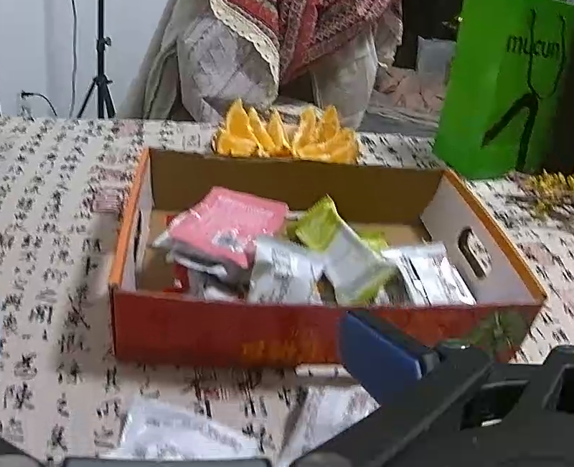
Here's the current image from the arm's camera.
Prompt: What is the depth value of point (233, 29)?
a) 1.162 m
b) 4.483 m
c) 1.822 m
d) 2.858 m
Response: a

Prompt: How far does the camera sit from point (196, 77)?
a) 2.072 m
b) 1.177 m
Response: b

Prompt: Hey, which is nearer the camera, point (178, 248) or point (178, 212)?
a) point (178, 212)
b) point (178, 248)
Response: b

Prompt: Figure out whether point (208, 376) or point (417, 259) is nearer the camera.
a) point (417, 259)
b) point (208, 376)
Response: b

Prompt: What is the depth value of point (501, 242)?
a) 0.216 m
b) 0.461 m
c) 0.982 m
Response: b

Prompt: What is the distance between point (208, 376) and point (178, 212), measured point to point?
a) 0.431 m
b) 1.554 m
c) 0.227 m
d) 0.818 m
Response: c

